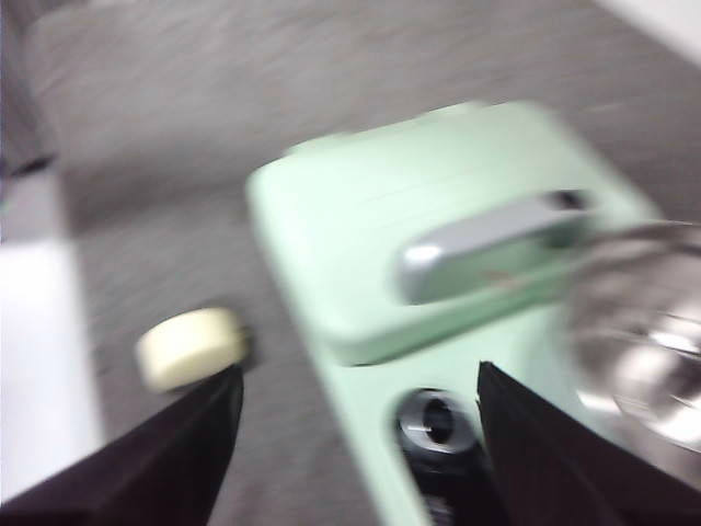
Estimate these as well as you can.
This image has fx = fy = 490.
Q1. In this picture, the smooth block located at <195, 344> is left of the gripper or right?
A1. Left

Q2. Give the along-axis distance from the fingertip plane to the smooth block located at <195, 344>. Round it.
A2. 19 centimetres

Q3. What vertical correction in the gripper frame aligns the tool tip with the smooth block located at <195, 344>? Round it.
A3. Down: 10 centimetres

